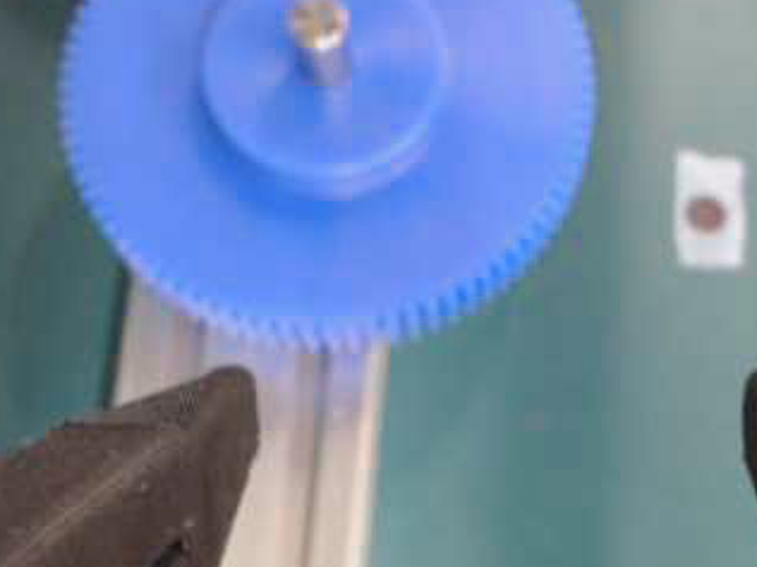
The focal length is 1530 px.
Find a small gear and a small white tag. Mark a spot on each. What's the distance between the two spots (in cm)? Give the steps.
Small gear: at (329, 68), depth ≈ 35.1 cm
Small white tag: at (707, 209), depth ≈ 43.0 cm
Offset across the image ≈ 9.8 cm
Depth offset = 43.0 - 35.1 = 7.9 cm
Straight-line distance = √(offset across the image² + depth offset²) = √(9.8² + 7.9²) = 12.6 cm
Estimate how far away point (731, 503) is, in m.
0.404
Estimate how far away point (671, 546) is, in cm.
39.9
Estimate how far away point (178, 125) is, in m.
0.365
